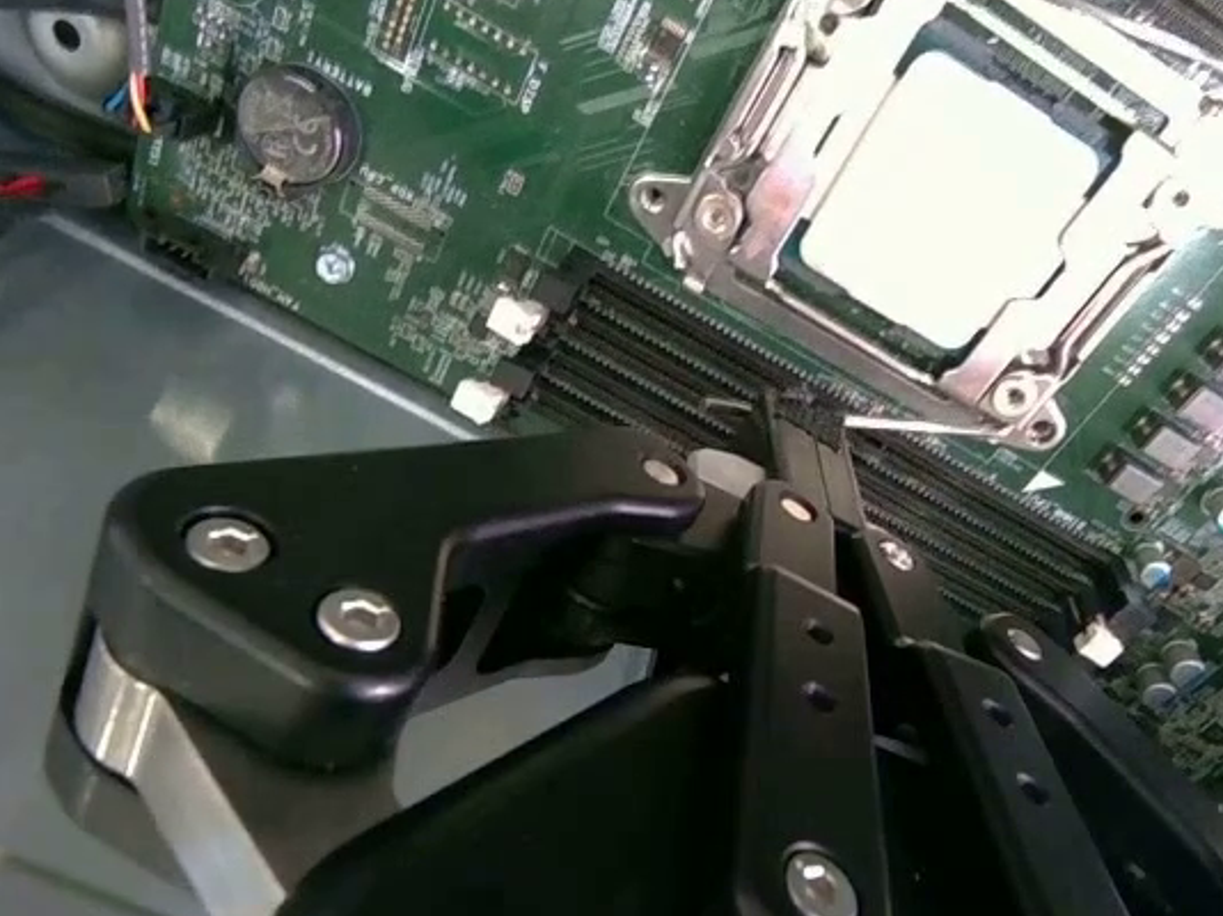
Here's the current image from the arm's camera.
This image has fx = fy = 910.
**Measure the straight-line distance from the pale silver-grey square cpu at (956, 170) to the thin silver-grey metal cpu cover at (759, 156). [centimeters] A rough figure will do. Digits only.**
4

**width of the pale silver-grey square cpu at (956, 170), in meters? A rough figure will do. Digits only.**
0.04

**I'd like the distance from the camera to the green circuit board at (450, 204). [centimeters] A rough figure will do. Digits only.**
18

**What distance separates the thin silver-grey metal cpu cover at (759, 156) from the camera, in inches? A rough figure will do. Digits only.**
7

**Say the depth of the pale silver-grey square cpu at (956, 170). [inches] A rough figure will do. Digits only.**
6

